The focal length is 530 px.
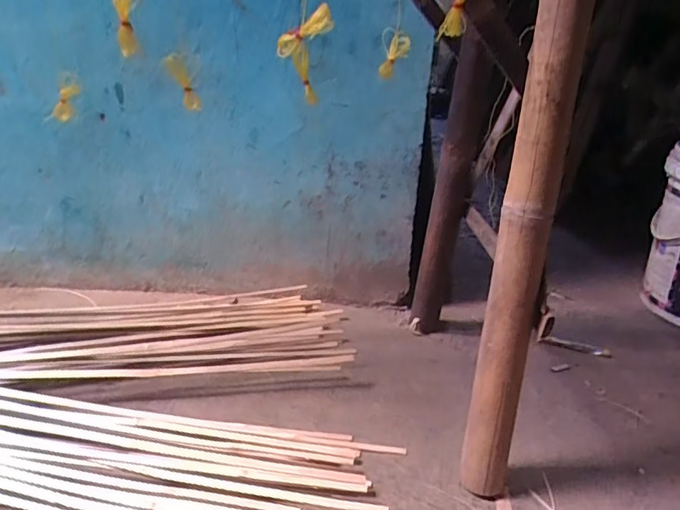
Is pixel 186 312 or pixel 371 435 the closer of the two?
pixel 371 435

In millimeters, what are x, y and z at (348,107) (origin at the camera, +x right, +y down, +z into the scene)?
(16, -264, 955)

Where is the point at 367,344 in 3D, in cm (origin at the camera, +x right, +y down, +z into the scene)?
(5.4, 17.5, 104.8)

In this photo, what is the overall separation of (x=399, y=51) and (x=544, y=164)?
0.342m

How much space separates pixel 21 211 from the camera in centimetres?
110.8

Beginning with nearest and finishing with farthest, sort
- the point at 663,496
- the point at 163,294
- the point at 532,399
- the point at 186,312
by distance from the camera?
the point at 663,496 < the point at 532,399 < the point at 186,312 < the point at 163,294

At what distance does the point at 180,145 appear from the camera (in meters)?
1.022

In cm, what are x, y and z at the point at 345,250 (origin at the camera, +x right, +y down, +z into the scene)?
(1.2, -1.0, 114.5)

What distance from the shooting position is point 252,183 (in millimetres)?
1051

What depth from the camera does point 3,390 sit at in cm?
79.3

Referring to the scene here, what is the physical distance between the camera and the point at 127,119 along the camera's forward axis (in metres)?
1.008

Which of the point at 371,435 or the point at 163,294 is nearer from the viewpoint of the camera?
the point at 371,435

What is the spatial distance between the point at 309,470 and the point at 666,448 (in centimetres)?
57.0

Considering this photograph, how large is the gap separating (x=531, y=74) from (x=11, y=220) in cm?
105.6

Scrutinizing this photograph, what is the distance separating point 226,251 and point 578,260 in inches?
39.79

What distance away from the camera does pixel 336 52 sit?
943 mm

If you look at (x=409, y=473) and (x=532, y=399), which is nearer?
(x=409, y=473)

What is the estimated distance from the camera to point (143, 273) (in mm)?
1165

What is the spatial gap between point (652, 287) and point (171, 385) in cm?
109.5

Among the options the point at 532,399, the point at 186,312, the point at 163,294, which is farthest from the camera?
the point at 163,294

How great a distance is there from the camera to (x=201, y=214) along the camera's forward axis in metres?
1.098

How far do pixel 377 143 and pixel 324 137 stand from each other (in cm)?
10.2

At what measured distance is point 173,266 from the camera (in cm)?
115.3
